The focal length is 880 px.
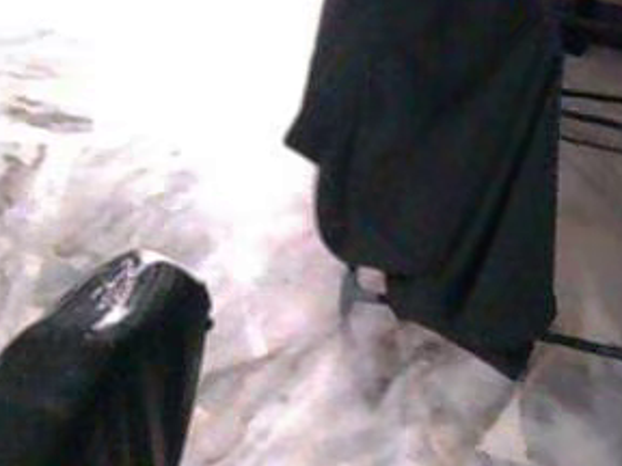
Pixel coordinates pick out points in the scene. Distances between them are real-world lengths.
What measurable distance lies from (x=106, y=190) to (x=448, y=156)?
0.914m

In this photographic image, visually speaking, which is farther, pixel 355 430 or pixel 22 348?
pixel 355 430

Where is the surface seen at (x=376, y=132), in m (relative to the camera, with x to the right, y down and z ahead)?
(0.052, -0.077, 0.688)

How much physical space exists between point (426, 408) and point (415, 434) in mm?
50

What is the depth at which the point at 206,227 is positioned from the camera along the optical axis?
55.12 inches

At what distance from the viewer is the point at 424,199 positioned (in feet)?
2.216

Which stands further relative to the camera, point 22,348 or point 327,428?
point 327,428

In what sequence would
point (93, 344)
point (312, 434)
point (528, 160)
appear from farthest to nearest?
1. point (312, 434)
2. point (528, 160)
3. point (93, 344)

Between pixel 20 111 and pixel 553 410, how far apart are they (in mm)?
1072

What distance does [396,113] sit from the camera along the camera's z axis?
67.2 centimetres

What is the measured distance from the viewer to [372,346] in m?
1.209

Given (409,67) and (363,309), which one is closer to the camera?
(409,67)

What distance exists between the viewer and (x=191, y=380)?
0.098 m

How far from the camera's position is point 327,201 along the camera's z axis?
752mm

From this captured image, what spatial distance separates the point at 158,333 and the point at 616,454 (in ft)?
3.624

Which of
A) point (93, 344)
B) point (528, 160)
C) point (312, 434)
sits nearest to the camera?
point (93, 344)

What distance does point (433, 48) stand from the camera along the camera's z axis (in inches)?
25.15

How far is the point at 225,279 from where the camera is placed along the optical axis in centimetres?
130.2

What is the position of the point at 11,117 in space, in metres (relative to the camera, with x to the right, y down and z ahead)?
(-0.518, -0.198, 1.610)

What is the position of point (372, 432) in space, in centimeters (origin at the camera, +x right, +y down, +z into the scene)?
(7.7, 25.0, 108.3)

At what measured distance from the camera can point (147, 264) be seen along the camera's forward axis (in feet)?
0.320

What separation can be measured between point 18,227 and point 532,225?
0.938 m

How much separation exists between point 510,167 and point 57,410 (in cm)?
57.7
